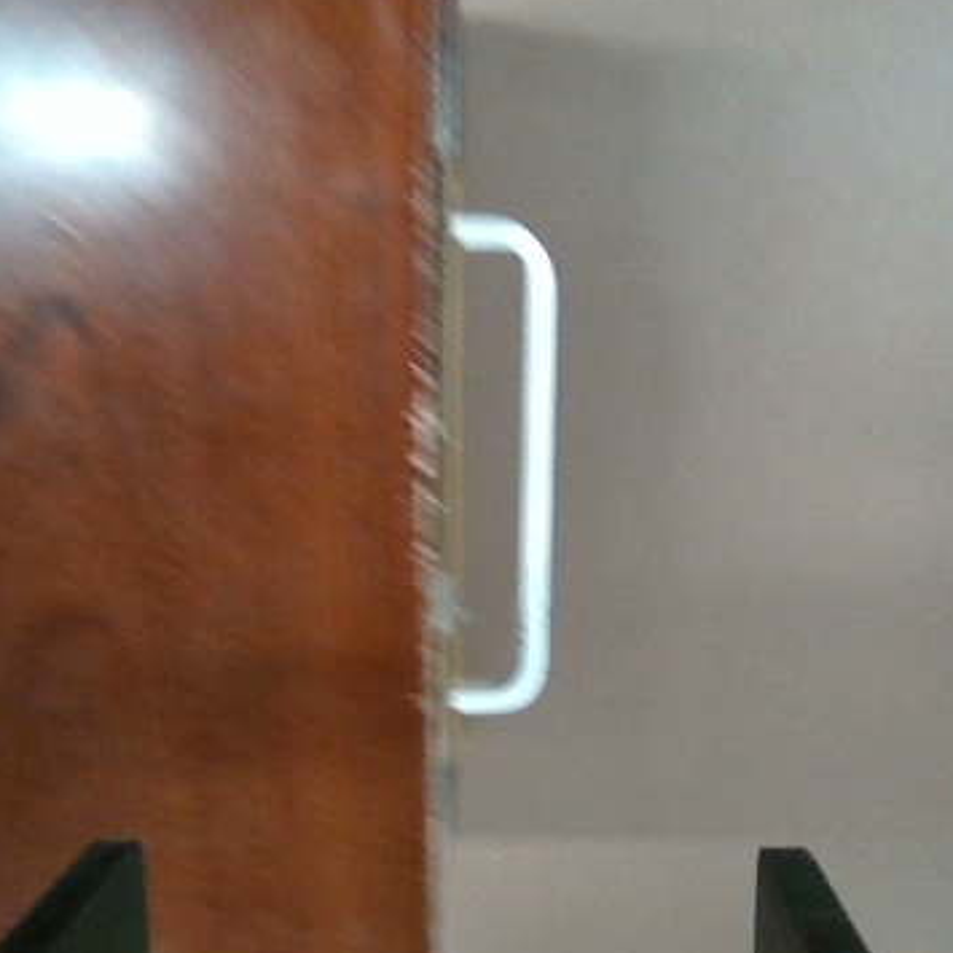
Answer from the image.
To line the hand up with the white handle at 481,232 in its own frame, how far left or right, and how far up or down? left 0.1 cm and up 13.6 cm
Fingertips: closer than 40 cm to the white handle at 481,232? yes
